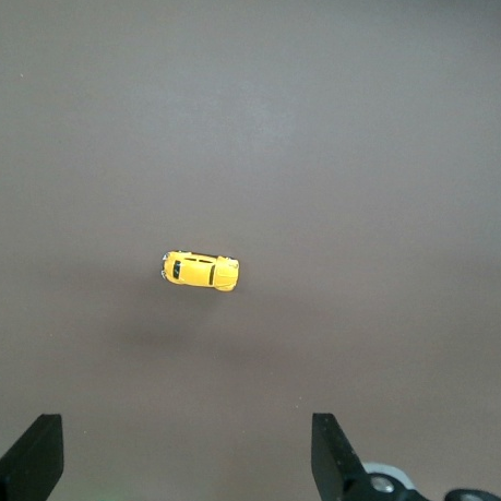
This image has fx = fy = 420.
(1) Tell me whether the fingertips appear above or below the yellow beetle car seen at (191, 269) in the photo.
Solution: below
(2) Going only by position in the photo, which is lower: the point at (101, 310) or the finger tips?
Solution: the finger tips
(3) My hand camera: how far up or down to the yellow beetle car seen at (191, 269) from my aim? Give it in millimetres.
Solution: 13 up
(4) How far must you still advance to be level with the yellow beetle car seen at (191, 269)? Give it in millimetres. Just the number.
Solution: 426
